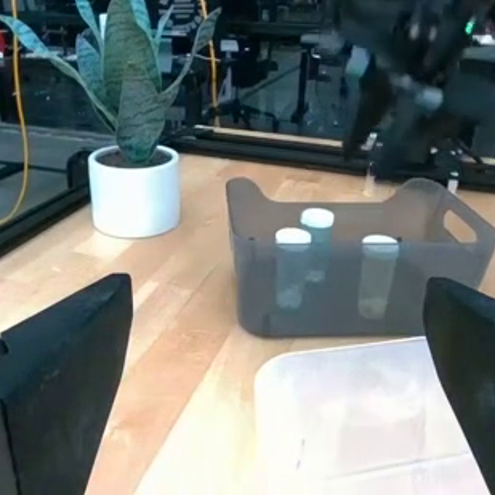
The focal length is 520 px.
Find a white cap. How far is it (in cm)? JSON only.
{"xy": [316, 217], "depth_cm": 44.4}
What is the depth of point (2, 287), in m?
0.450
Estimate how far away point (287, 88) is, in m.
2.856
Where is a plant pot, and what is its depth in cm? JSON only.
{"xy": [135, 193], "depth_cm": 53.6}
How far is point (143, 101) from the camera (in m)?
0.499
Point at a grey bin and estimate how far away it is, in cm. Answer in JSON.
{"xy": [406, 217], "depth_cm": 50.1}
